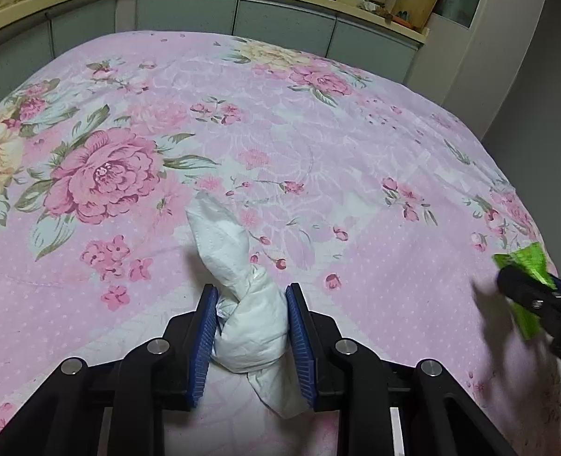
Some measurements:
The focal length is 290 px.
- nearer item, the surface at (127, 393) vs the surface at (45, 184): The surface at (127, 393).
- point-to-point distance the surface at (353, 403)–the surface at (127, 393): 5.4 cm.
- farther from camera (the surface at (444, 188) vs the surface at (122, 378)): The surface at (444, 188).
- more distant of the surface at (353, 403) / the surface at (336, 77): The surface at (336, 77).
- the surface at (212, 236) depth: 10.8 cm.
